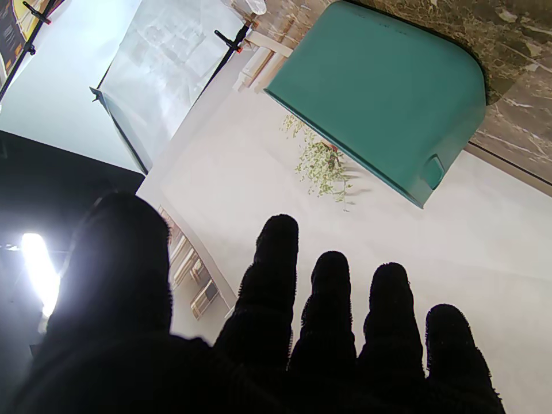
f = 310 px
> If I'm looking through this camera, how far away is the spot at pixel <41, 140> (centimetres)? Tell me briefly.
The distance between the lens and the spot at pixel <41, 140> is 332.0 centimetres.
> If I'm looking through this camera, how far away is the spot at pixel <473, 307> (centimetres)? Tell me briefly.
The distance between the lens and the spot at pixel <473, 307> is 52.0 centimetres.
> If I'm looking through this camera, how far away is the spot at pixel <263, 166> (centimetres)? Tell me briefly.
The distance between the lens and the spot at pixel <263, 166> is 94.9 centimetres.
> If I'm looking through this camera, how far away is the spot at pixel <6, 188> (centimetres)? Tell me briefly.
The distance between the lens and the spot at pixel <6, 188> is 311.2 centimetres.
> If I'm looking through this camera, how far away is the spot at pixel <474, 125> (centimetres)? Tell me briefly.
The distance between the lens and the spot at pixel <474, 125> is 35.1 centimetres.
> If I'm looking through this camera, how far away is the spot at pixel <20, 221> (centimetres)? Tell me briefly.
The distance between the lens and the spot at pixel <20, 221> is 305.0 centimetres.
